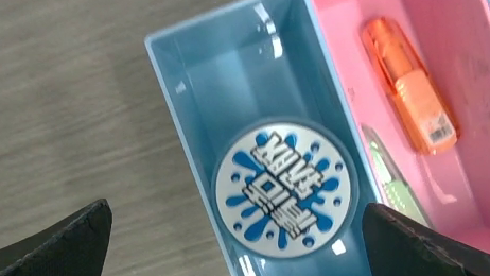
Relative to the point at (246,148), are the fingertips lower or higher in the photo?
In the photo, the fingertips appear lower than the point at (246,148).
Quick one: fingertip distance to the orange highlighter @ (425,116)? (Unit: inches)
Something like 5.5 inches.
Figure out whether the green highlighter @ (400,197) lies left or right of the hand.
I'd say right.
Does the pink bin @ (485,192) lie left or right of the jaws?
That's right.
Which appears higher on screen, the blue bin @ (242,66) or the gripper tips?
The blue bin @ (242,66) is higher in the frame.
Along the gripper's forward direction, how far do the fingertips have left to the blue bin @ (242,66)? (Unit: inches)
Estimated 4.8 inches.
